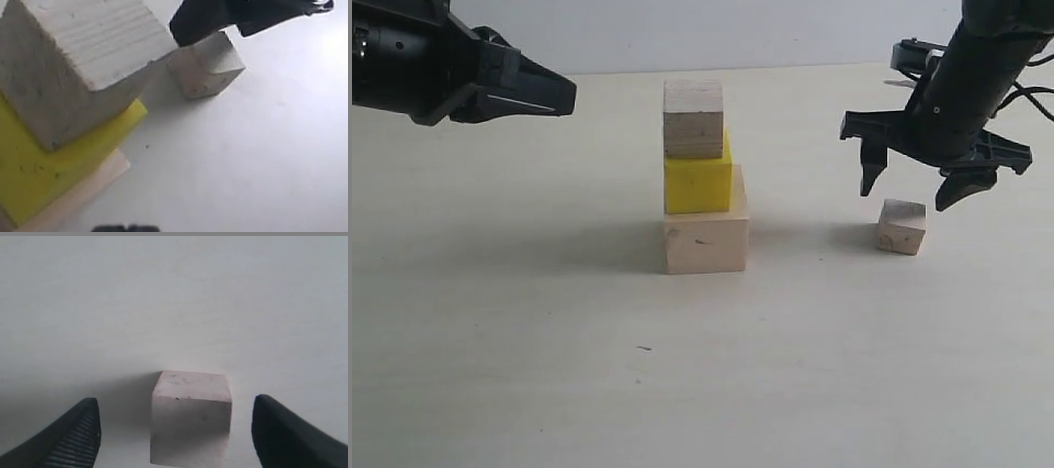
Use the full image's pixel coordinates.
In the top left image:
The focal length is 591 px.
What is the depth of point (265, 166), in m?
0.48
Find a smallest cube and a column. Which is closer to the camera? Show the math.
Smallest cube: at (206, 67), depth ≈ 45.0 cm
Column: at (43, 128), depth ≈ 23.7 cm
Comparison: 23.7 < 45.0
Closer: column
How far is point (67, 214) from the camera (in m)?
0.30
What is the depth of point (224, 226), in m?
0.43
